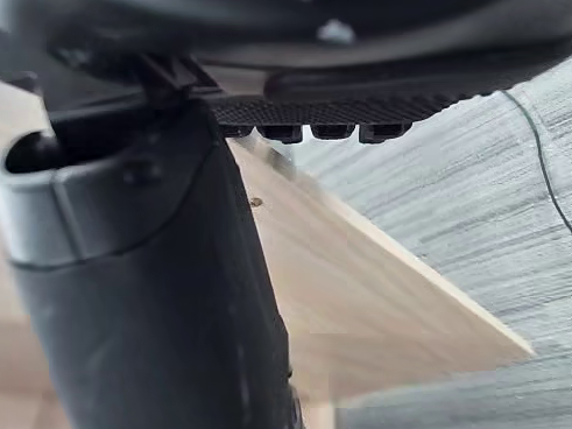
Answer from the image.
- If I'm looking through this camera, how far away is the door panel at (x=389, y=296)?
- 24.2 centimeters.
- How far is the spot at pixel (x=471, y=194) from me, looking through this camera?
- 83.5 centimeters.
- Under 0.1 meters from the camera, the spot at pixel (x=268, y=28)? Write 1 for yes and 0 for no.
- 1
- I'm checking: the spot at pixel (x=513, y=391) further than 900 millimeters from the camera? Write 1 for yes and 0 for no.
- 0
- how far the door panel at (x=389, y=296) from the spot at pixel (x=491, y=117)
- 83.0 centimeters.
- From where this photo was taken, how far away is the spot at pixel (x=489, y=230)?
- 77.5 centimeters.
